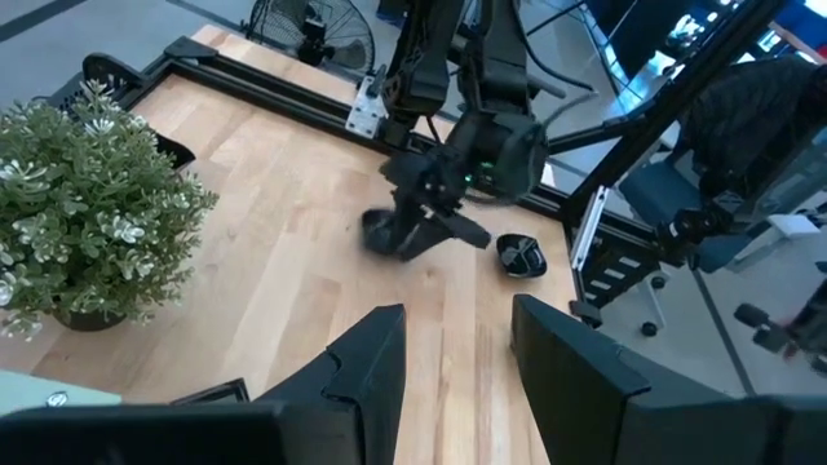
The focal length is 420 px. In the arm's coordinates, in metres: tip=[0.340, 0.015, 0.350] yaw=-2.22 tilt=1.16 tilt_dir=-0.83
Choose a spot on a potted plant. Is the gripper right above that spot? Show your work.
Potted plant: at (101, 211)
Spot straight below the gripper: below the image
Error right in the image ≈ -0.173 m
Error up in the image ≈ 0.147 m
Image right, in the arm's axes = (cos(yaw), sin(yaw)) = (cos(-2.22), sin(-2.22)) = (-0.605, -0.797)
Image up, in the arm's axes = (-sin(yaw), cos(yaw)) = (0.797, -0.605)
Move = error right × image right + error up × image up = -0.173 × (-0.605, -0.797) + 0.147 × (0.797, -0.605) = (0.222, 0.049) m
Target = tip + move = (0.340, 0.015) + (0.222, 0.049) = (0.562, 0.064) m
Length of the move = √(0.222² + 0.049²) = 0.227 m
Lined up (within 0.02 m)? 0.227 ≥ 0.02, so no
